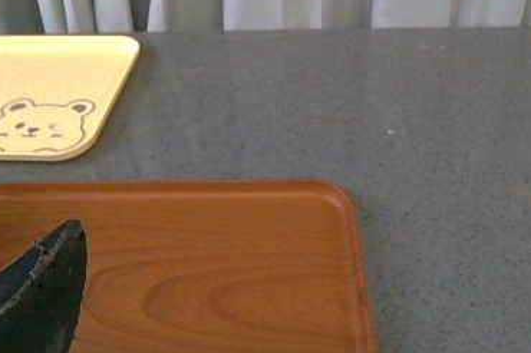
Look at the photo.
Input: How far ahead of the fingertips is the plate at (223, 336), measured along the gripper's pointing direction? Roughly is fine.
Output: 16 centimetres
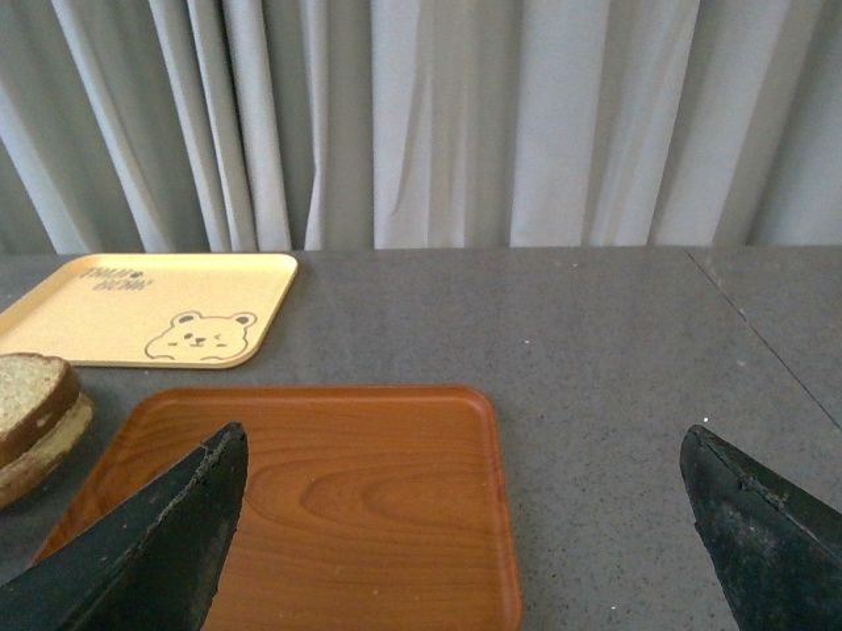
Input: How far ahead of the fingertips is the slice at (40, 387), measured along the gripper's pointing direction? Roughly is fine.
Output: 22 centimetres
